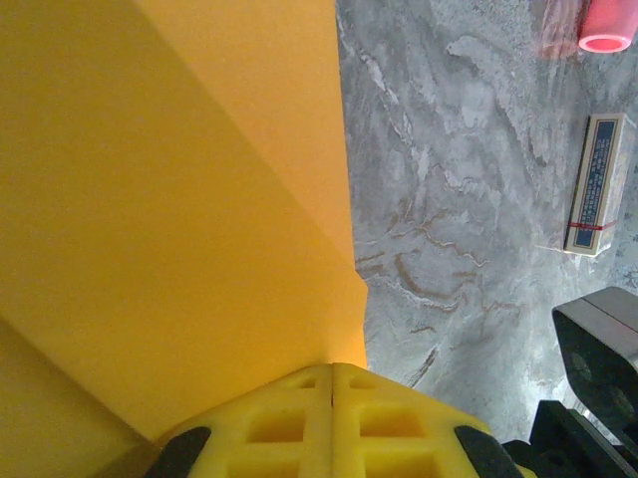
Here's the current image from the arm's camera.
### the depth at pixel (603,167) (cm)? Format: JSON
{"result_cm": 24.0}

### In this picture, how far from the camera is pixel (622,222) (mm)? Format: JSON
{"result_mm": 517}

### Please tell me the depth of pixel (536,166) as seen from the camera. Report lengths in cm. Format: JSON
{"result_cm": 18.6}

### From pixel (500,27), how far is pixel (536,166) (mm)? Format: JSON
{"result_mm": 79}

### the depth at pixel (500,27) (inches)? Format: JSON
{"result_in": 5.2}

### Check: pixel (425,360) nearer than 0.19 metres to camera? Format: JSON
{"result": true}

